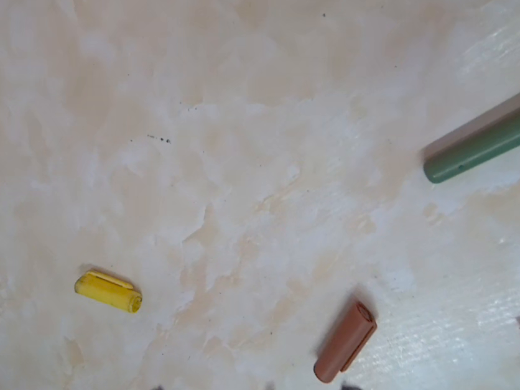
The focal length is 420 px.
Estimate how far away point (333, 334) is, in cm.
20.2
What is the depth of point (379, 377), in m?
0.203
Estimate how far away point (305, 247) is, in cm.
20.4
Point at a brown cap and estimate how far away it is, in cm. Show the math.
Position in the image: (346, 339)
Edges: (318, 378), (368, 309)
Size in the image = sqrt((368 - 318)**2 + (378 - 309)**2) = 85 px
Actual size ~ 4.2 cm
Distance from the camera = focal length * actual size / size in the image = 420 * 4.2 / 85 = 20.8 cm
